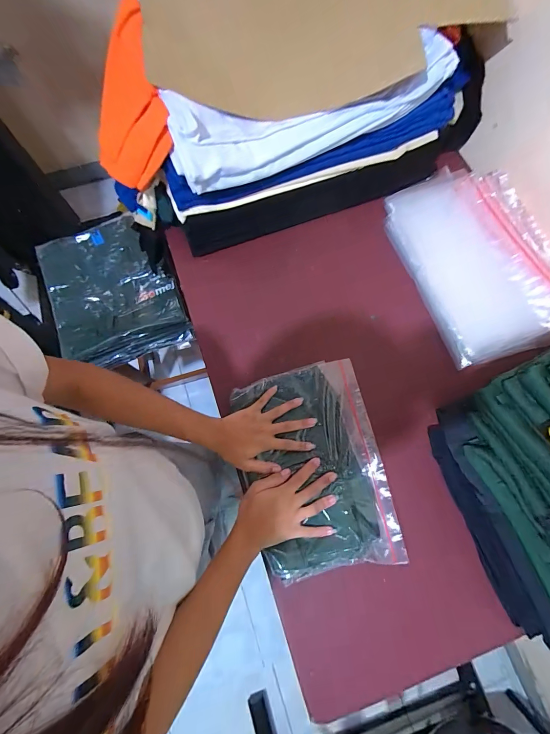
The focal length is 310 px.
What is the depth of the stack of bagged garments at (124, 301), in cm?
75.5
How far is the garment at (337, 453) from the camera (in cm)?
45.8
